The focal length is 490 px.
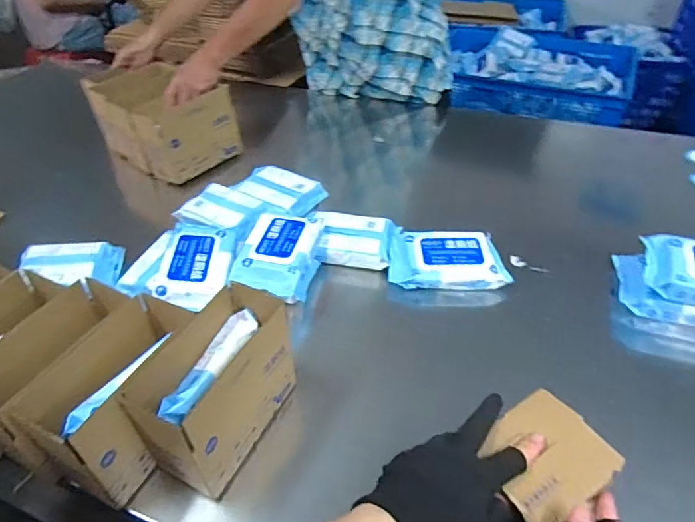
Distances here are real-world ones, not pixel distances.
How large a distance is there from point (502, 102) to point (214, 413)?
83.94 inches

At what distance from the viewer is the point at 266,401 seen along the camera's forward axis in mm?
580

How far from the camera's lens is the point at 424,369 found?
709 mm

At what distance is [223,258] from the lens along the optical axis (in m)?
0.731

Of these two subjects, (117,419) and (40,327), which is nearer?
(117,419)

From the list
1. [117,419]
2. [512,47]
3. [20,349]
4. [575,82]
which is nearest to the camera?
[117,419]

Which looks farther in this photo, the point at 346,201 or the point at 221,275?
the point at 346,201

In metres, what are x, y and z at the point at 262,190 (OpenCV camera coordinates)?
(-0.169, -0.137, 0.937)

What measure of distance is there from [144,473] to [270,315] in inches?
9.09

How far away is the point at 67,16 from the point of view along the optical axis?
2.280 metres

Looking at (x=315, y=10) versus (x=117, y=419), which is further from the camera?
(x=315, y=10)

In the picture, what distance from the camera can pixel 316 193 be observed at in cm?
93.7

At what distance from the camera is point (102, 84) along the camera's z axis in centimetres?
101.6

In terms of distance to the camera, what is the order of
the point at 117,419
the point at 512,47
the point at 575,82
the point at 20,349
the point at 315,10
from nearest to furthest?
1. the point at 117,419
2. the point at 20,349
3. the point at 315,10
4. the point at 575,82
5. the point at 512,47

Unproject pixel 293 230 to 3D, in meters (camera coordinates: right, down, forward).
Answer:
(-0.088, -0.048, 0.764)

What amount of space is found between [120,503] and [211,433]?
0.474 feet

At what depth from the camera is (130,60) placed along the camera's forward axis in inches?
43.61

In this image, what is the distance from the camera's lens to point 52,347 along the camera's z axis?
57.0 cm

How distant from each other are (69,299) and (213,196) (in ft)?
1.258

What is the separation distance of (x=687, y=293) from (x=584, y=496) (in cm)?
43.7

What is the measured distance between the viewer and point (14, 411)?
0.451 meters

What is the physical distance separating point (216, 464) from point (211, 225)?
427mm

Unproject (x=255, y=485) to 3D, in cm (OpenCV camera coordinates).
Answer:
(-11.8, 28.0, 60.6)
